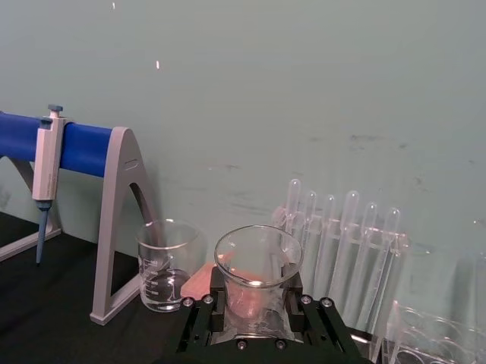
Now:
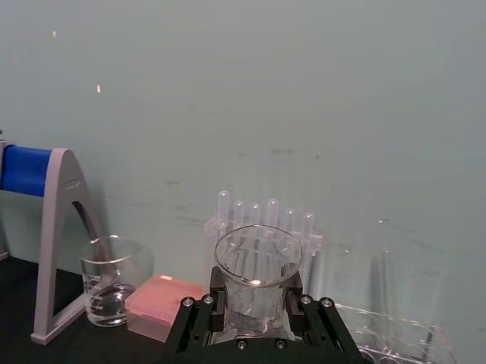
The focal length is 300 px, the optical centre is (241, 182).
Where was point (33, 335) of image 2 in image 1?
[91, 315]
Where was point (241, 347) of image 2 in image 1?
on the gripper
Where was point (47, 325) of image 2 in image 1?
[105, 306]
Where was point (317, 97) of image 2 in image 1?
[411, 75]
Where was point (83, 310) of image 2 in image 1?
[137, 293]
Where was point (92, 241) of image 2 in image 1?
[147, 224]
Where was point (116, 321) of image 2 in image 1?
[168, 307]
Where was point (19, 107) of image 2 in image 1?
[76, 83]
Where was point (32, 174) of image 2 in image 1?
[92, 153]
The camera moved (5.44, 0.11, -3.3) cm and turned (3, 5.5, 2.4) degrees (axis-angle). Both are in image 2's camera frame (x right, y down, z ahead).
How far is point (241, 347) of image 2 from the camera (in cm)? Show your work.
In image 1: it moves with the camera, so can't triangulate
Estimated depth ≈ 10.5 cm
